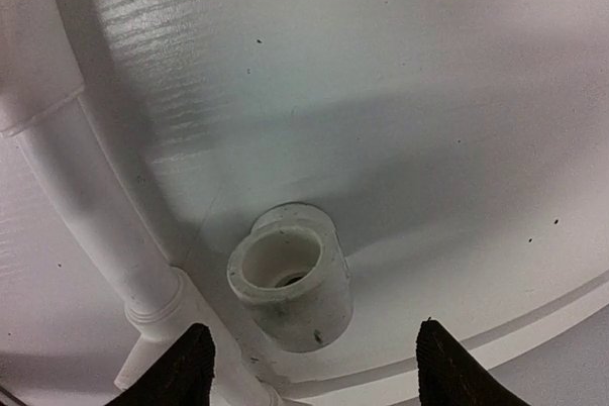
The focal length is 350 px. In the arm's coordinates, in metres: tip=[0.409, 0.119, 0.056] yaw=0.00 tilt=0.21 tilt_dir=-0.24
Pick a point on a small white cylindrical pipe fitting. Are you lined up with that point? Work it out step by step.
Small white cylindrical pipe fitting: pixel (295, 248)
Going straight down, the gripper lands at: (322, 333)
Error right in the picture ~ -0.003 m
Error up in the picture ~ 0.013 m
Picture right, in the arm's axes = (cos(yaw), sin(yaw)) = (cos(0.00), sin(0.00)) = (1.000, 0.000)
Picture up, in the arm's axes = (-sin(yaw), cos(yaw)) = (0.000, 1.000)
Move = error right * picture right + error up * picture up = -0.003 * (1.000, 0.000) + 0.013 * (0.000, 1.000) = (-0.003, 0.013) m
New position = tip + move = (0.409, 0.119) + (-0.003, 0.013) = (0.406, 0.132) m
Distance to move = sqrt((-0.003)**2 + 0.013**2) = 0.013 m
Lined up (within 0.02 m)? 0.013 < 0.02, so yes
